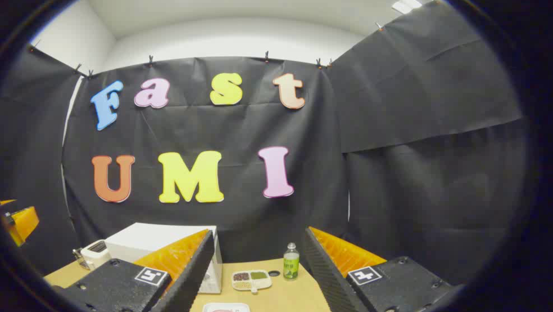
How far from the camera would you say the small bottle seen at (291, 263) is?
22.1 inches

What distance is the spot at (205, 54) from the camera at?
40.6 inches

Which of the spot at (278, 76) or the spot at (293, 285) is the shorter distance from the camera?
The spot at (293, 285)

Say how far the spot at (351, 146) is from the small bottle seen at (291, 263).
29.5 inches

